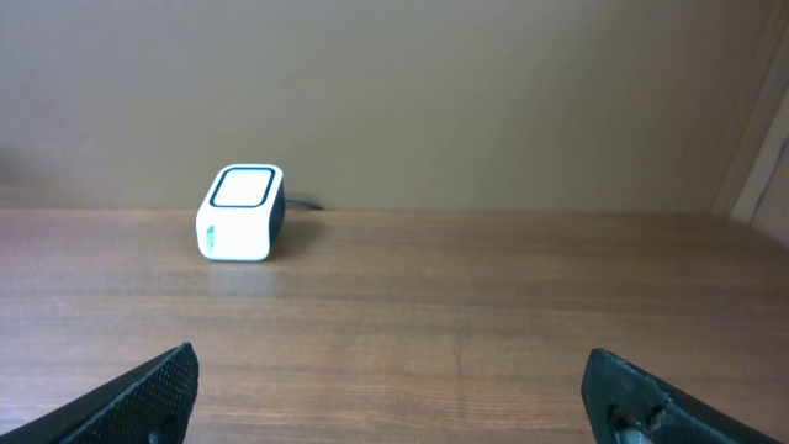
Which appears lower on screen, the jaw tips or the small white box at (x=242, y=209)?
the jaw tips
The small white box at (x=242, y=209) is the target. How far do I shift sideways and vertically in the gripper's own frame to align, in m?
left: 0.184 and down: 0.118
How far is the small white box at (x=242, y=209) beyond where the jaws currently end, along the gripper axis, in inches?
14.8
